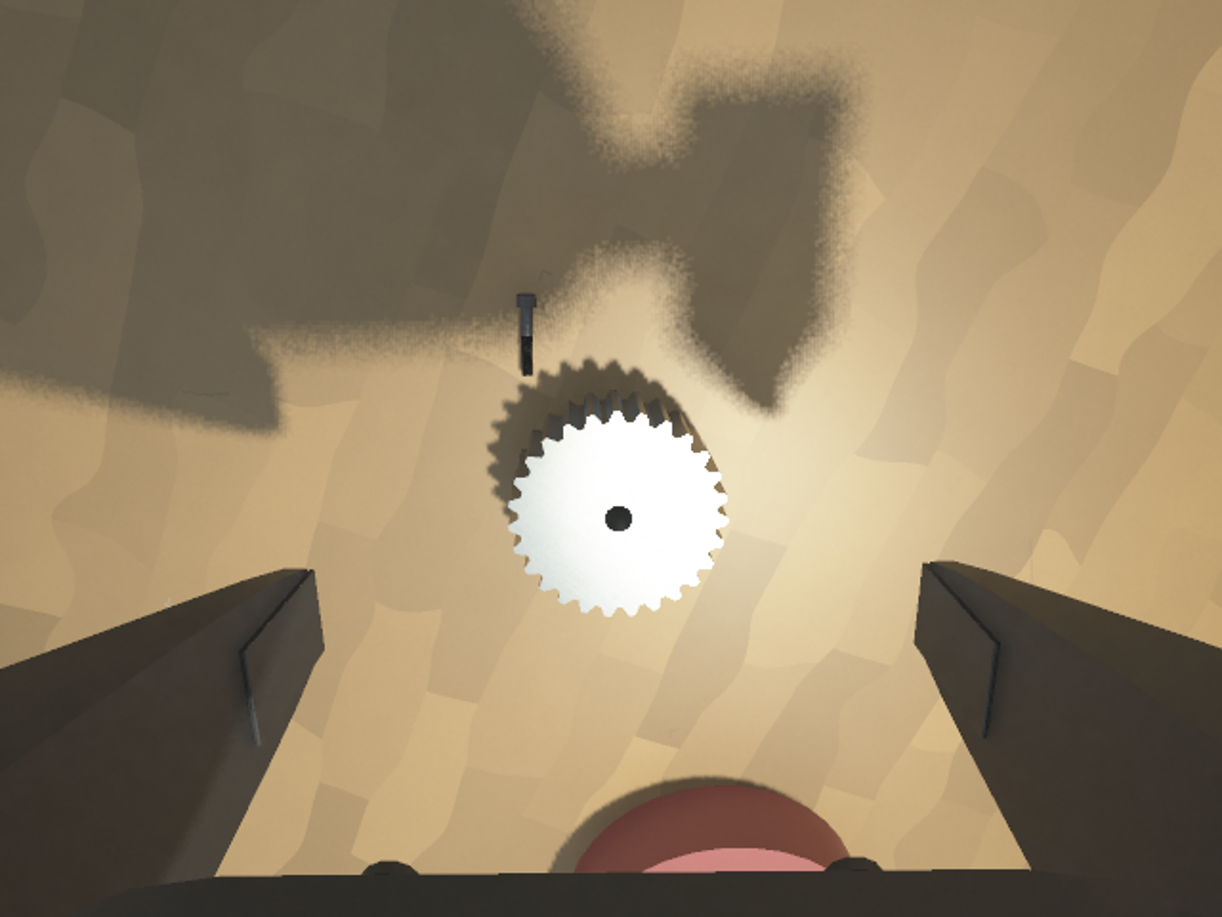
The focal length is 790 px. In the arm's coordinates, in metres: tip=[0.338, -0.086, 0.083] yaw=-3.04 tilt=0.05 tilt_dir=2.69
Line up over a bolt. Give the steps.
Bolt: pixel (526, 312)
Spot straight below the gripper: (604, 478)
Offset right in the image ≈ -0.018 m
Offset up in the image ≈ 0.044 m
Image right, in the arm's axes = (cos(yaw), sin(yaw)) = (cos(-3.04), sin(-3.04)) = (-0.995, -0.101)
Image up, in the arm's axes = (-sin(yaw), cos(yaw)) = (0.101, -0.995)
Move = offset right * image right + offset up * image up = -0.018 * (-0.995, -0.101) + 0.044 * (0.101, -0.995) = (0.022, -0.042) m
New position = tip + move = (0.338, -0.086) + (0.022, -0.042) = (0.360, -0.128) m
Distance to move = sqrt(0.022^2 + (-0.042)^2) = 0.047 m
Lined up to begin with (within 0.02 m)? 0.047 >= 0.02, so no
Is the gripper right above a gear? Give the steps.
Gear: pixel (606, 478)
Spot straight below the gripper: (604, 478)
Offset right in the image ≈ 0.000 m
Offset up in the image ≈ 0.008 m
Image right, in the arm's axes = (cos(yaw), sin(yaw)) = (cos(-3.04), sin(-3.04)) = (-0.995, -0.101)
Image up, in the arm's axes = (-sin(yaw), cos(yaw)) = (0.101, -0.995)
Move = offset right * image right + offset up * image up = 0.000 * (-0.995, -0.101) + 0.008 * (0.101, -0.995) = (0.001, -0.008) m
New position = tip + move = (0.338, -0.086) + (0.001, -0.008) = (0.339, -0.094) m
Distance to move = sqrt(0.001^2 + (-0.008)^2) = 0.008 m
Lined up (within 0.02 m)? 0.008 < 0.02, so yes
